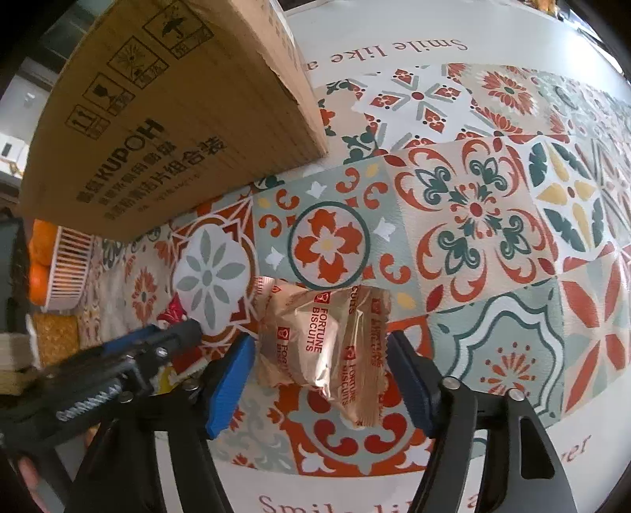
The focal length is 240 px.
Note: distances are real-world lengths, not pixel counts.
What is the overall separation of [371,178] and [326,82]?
0.111m

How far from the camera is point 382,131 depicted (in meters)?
0.139

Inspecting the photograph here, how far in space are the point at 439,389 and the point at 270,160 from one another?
147 mm

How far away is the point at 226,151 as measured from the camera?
119mm

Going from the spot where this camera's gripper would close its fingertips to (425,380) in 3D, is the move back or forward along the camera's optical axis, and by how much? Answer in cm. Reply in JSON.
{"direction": "back", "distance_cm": 5.5}

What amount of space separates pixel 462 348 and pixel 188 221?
8.43 inches

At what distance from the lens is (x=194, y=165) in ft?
0.403

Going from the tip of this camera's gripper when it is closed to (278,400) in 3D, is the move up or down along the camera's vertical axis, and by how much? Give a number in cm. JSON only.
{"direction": "down", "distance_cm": 4.4}

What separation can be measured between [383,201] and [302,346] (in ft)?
0.299

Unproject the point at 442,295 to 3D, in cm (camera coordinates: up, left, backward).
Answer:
(-1.3, -6.5, -11.6)

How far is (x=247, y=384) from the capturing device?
143 millimetres

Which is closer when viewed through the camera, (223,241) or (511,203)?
(511,203)

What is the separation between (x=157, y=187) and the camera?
131 millimetres

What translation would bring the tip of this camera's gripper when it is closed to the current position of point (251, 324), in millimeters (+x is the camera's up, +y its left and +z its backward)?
(3, 44, -18)

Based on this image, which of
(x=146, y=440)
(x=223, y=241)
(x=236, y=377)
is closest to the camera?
(x=146, y=440)

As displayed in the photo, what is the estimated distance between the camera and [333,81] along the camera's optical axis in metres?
0.159

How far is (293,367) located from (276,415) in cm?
6.1

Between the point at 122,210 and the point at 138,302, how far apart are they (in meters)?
0.096

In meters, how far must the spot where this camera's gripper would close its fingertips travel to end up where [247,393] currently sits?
0.067

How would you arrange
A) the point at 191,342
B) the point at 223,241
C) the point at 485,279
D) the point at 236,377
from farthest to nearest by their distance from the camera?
the point at 223,241, the point at 191,342, the point at 485,279, the point at 236,377

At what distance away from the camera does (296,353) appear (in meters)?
0.101

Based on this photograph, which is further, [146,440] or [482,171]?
[482,171]

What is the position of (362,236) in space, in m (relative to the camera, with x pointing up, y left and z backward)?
(0.019, -0.024, -0.134)

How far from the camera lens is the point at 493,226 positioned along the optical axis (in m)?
0.111

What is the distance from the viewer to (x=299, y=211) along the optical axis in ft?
0.486

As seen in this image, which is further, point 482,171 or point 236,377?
point 482,171

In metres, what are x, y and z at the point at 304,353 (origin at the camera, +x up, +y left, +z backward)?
(-0.035, 0.006, -0.100)
